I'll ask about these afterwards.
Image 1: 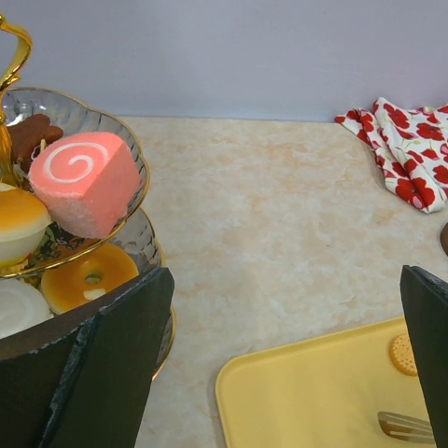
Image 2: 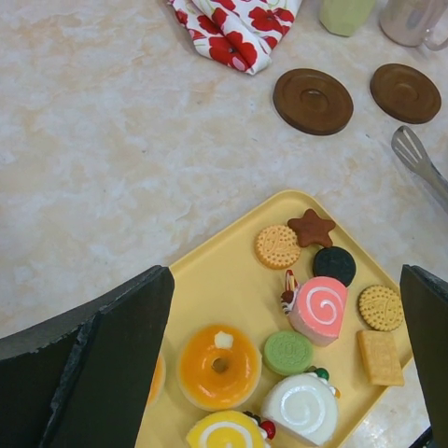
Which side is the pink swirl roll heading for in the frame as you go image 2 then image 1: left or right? Left.
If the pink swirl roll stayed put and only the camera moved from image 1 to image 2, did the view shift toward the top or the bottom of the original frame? The top.
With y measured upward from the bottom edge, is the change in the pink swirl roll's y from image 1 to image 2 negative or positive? Negative.
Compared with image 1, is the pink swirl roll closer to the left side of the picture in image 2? No.
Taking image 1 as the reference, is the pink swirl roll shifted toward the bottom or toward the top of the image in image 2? Toward the bottom.
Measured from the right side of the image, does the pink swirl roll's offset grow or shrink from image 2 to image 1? Grow.
